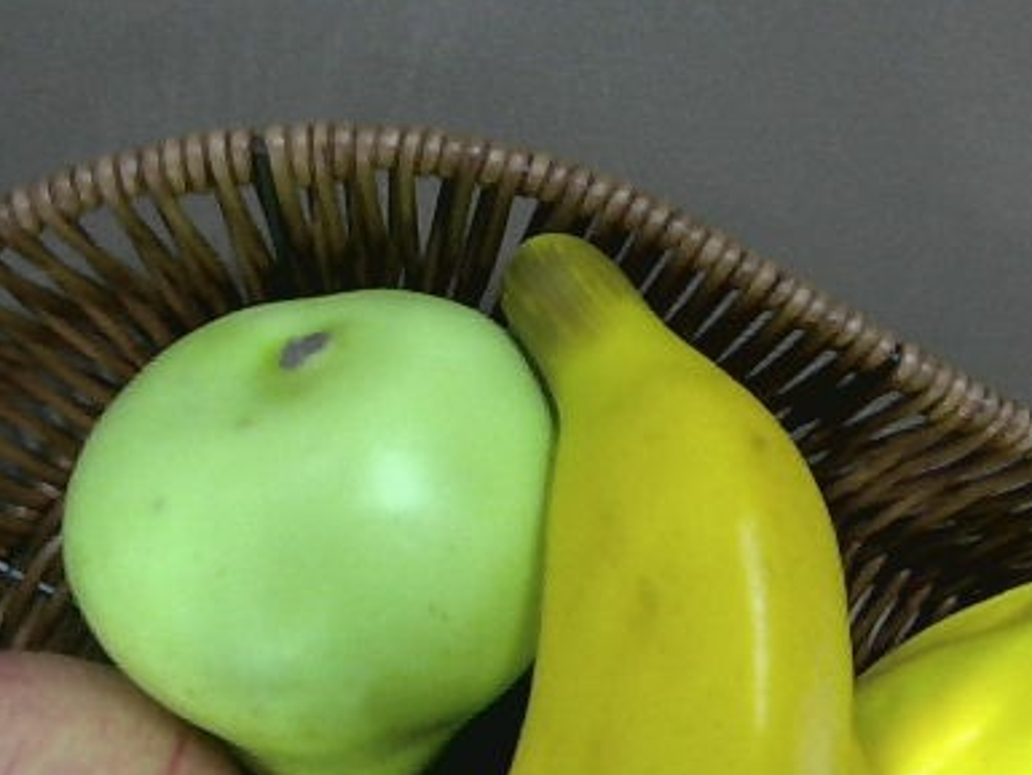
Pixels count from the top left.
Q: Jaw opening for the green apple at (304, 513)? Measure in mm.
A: 68 mm
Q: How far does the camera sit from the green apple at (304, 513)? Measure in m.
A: 0.159 m
